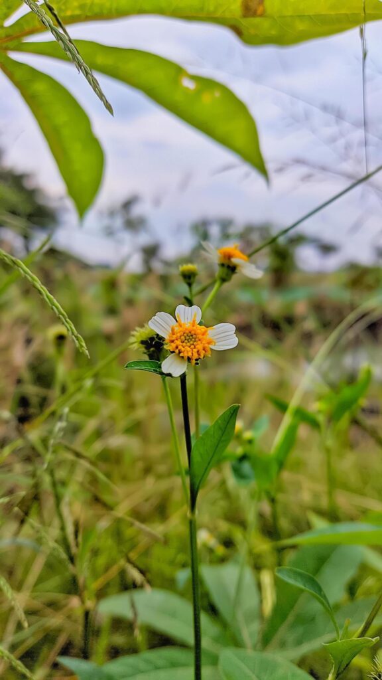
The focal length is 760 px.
The breadth of the yellow disc floret @ x=190, y=340 is about 1.1 centimeters.
The white flower @ x=190, y=337 is approximately 2.5 centimeters in width.
